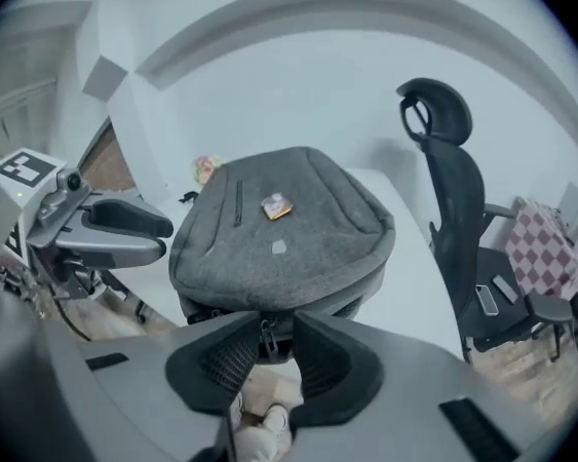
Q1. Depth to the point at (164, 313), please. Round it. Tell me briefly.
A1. Its depth is about 18 cm.

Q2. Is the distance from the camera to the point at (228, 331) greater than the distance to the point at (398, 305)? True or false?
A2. false

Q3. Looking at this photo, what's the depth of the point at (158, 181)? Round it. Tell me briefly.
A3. 79 cm from the camera.

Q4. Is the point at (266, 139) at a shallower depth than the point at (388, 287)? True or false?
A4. false

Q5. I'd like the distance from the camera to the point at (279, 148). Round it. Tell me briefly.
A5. I'd say 74 cm.

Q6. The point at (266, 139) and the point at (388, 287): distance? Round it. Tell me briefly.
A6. It's about 80 cm.

